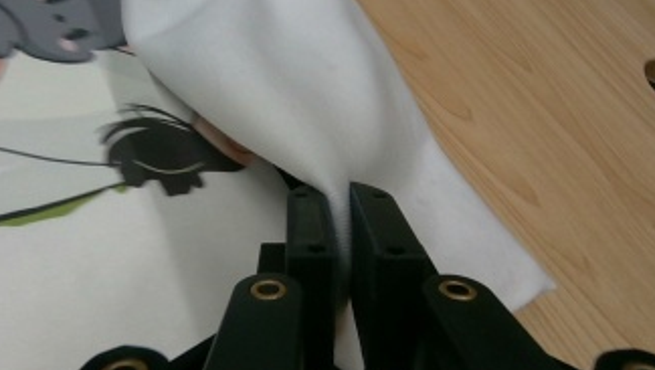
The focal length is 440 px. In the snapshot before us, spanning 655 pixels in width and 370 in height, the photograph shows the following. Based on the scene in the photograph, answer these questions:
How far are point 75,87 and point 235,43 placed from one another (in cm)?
7.0

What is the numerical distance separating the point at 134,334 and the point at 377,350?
8.6 centimetres

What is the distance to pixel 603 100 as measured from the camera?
26.2cm

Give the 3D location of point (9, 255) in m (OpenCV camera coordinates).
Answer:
(-0.099, 0.022, 0.129)

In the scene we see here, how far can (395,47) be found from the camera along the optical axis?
0.23m

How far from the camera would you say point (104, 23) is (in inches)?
7.28

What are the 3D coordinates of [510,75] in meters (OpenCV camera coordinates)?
(0.100, -0.060, 0.250)

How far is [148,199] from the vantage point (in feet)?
0.50

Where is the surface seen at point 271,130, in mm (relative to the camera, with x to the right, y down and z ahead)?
(-17, -17, 133)

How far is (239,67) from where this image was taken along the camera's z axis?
144mm

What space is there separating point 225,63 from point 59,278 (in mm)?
86

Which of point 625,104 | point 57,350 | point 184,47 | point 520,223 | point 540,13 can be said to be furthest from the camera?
point 540,13

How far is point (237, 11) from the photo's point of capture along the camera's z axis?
6.27 inches

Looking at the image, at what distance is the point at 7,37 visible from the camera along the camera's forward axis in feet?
0.55

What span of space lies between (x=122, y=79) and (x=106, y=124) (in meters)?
0.02

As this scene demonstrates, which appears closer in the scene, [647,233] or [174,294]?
[174,294]

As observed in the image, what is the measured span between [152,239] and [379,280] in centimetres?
9.6

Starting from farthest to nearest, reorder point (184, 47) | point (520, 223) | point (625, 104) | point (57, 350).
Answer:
point (625, 104) → point (520, 223) → point (184, 47) → point (57, 350)

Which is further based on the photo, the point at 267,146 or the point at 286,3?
the point at 286,3

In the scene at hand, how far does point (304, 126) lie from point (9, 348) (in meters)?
0.11

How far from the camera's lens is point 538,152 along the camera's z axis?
223 mm

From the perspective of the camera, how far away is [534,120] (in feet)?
0.77
